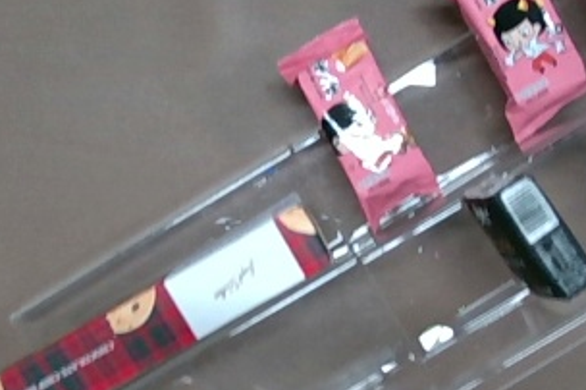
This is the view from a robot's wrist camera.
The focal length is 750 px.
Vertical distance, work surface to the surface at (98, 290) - 0.00 m
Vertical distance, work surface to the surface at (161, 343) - 0.11 m
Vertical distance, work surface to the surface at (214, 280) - 0.11 m
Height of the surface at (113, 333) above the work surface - 0.11 m
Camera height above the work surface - 0.54 m
